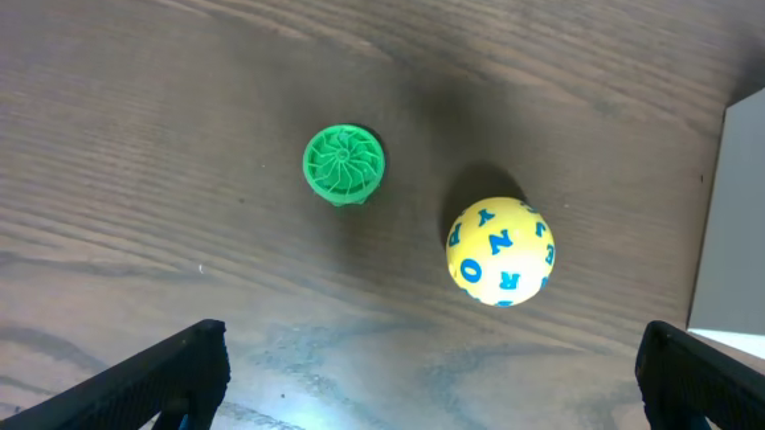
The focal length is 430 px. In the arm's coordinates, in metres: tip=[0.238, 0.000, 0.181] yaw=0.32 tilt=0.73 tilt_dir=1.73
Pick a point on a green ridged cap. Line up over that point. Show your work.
Green ridged cap: pixel (343, 164)
Spot straight below the gripper: (383, 320)
Gap right in the picture ≈ -0.029 m
Gap up in the picture ≈ 0.096 m
Picture right, in the arm's axes = (cos(yaw), sin(yaw)) = (cos(0.32), sin(0.32)) = (0.949, 0.315)
Picture up, in the arm's axes = (-sin(yaw), cos(yaw)) = (-0.315, 0.949)
Move = gap right * picture right + gap up * picture up = -0.029 * (0.949, 0.315) + 0.096 * (-0.315, 0.949) = (-0.058, 0.082) m
New position = tip + move = (0.238, 0.000) + (-0.058, 0.082) = (0.180, 0.082) m
Distance to move = sqrt((-0.058)^2 + 0.082^2) = 0.100 m
Lined up to begin with (within 0.02 m)? 0.100 >= 0.02, so no
